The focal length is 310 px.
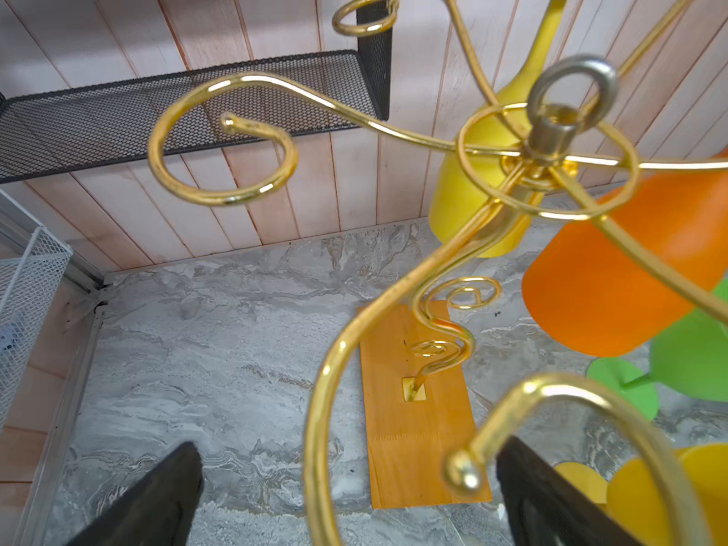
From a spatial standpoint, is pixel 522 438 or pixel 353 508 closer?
pixel 353 508

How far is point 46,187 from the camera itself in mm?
360

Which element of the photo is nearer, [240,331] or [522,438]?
[522,438]

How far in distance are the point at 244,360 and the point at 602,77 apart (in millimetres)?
407

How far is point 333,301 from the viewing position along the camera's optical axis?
431 mm

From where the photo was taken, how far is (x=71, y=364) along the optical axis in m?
0.392

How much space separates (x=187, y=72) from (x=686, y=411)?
63.1 centimetres

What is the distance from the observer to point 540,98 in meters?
0.095

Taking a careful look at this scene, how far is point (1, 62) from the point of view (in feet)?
0.858

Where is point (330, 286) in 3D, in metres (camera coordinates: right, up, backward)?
(-0.051, -0.019, -0.443)

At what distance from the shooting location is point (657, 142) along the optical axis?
506mm

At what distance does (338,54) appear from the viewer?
30.7cm

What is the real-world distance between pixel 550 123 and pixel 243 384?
15.33 inches

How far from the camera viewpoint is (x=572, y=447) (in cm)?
33.8

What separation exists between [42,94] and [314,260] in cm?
32.2

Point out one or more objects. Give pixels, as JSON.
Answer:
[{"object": "wine glass rack", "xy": [548, 142]}]

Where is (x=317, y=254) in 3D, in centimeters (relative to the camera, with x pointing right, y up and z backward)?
(-7.3, 2.6, -47.2)

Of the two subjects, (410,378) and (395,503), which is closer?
(395,503)
